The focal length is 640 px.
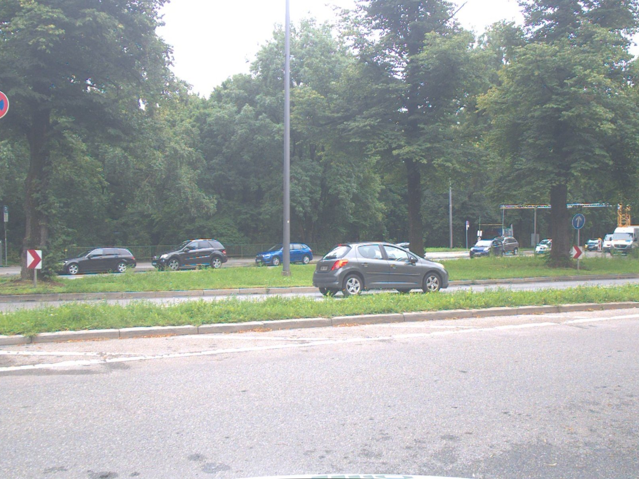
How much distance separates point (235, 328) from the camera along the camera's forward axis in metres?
10.3

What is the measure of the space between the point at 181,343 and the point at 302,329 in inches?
86.7

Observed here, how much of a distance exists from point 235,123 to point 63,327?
44.1 metres

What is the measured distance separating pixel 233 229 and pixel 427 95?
2774cm

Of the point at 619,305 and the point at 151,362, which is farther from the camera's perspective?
the point at 619,305

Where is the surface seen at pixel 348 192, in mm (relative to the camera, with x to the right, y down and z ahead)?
(2327, -3543, 51339)

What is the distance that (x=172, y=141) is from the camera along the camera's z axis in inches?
1962

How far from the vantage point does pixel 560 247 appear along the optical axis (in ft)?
95.8

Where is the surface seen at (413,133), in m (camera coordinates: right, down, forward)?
(4.17, -4.45, 28.45)

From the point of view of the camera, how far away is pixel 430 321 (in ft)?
37.7

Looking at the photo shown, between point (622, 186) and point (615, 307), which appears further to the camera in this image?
point (622, 186)

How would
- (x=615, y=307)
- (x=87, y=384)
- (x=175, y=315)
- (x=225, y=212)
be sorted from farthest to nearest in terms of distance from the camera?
(x=225, y=212) > (x=615, y=307) > (x=175, y=315) > (x=87, y=384)

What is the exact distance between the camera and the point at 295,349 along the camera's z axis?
345 inches

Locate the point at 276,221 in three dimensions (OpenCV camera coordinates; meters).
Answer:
(-3.77, -1.51, 56.04)

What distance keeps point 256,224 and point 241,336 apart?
4359 cm

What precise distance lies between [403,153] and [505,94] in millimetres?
9186

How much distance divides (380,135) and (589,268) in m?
10.8

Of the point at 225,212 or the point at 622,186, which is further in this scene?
the point at 225,212

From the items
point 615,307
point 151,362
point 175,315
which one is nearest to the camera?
point 151,362

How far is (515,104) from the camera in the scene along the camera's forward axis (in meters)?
30.9

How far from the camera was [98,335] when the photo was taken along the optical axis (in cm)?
950

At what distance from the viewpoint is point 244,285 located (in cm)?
1998

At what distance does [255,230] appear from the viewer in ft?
198
